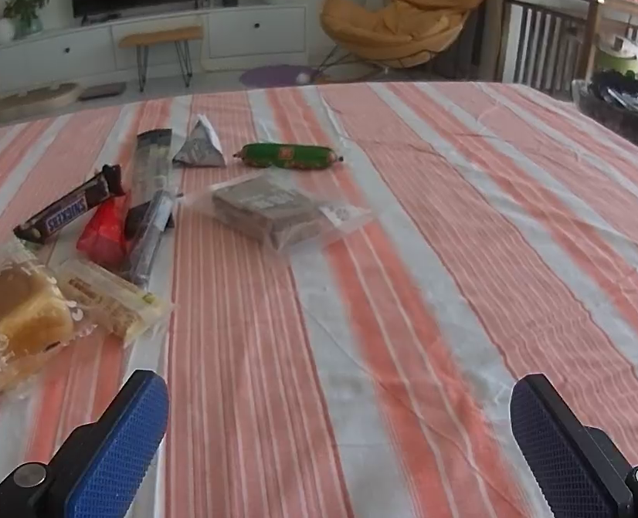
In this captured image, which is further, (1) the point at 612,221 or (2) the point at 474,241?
(1) the point at 612,221

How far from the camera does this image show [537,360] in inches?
10.33

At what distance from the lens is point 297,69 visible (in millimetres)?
2664

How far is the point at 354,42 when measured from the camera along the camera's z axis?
200.1 centimetres

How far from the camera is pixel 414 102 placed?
665 mm

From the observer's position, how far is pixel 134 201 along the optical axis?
0.399 meters

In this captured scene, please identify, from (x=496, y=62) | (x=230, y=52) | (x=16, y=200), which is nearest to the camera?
(x=16, y=200)

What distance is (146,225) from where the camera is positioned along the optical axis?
1.123 feet

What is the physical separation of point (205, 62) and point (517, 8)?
73.33 inches

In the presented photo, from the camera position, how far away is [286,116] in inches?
23.70

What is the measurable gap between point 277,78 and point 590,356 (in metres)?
2.551

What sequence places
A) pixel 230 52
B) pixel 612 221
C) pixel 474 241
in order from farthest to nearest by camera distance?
pixel 230 52, pixel 612 221, pixel 474 241

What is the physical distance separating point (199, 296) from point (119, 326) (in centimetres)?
6.1

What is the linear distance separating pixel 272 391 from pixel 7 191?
1.313 feet

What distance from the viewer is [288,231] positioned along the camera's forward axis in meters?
0.343

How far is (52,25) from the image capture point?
8.221 ft

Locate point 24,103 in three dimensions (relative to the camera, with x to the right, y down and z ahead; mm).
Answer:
(-1758, -904, 2330)

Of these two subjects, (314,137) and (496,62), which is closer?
(314,137)

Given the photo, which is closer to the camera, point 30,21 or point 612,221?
point 612,221

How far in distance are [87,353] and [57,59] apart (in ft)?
9.802

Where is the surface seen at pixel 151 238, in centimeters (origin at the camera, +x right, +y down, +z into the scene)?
(-12.4, -1.5, 33.6)

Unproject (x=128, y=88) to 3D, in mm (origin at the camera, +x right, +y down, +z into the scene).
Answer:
(-1153, -1017, 2578)

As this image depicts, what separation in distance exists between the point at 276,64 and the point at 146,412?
9.776 feet
